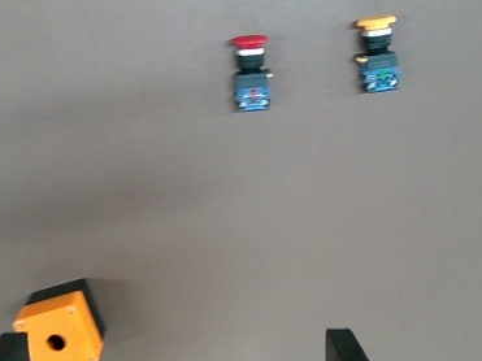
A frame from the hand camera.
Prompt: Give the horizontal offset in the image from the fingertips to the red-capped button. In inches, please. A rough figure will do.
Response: right: 2 inches

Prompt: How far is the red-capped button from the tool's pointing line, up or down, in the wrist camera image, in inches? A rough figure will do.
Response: up: 5 inches

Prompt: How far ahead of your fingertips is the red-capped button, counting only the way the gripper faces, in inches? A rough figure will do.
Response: 15 inches

